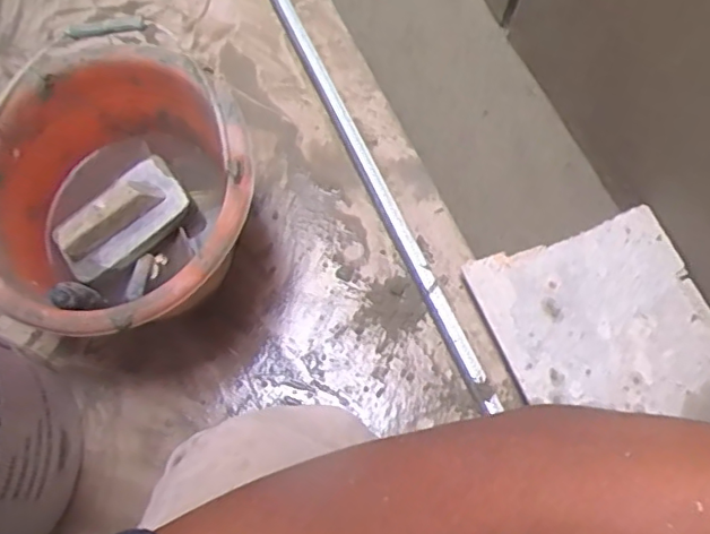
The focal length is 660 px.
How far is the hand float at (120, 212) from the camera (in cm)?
68.7
